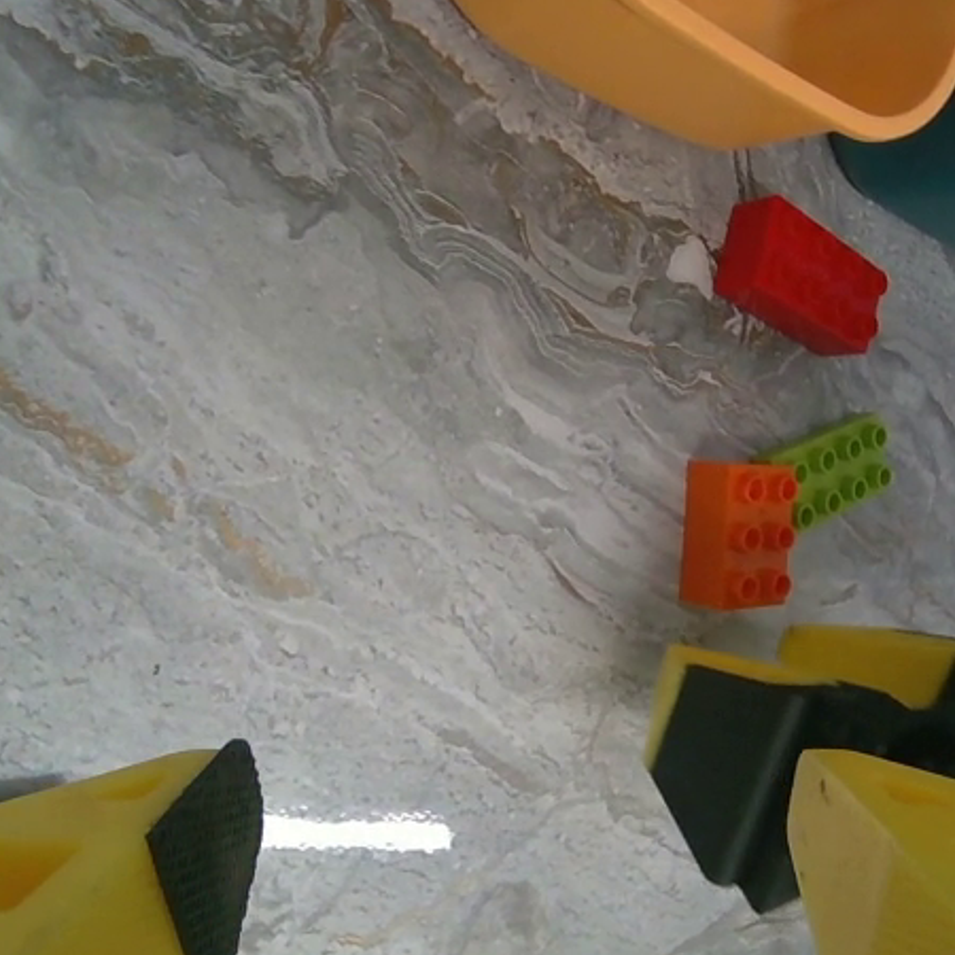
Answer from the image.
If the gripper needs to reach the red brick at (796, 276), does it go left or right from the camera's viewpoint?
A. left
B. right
B.

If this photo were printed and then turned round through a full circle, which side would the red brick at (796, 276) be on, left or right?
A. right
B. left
A.

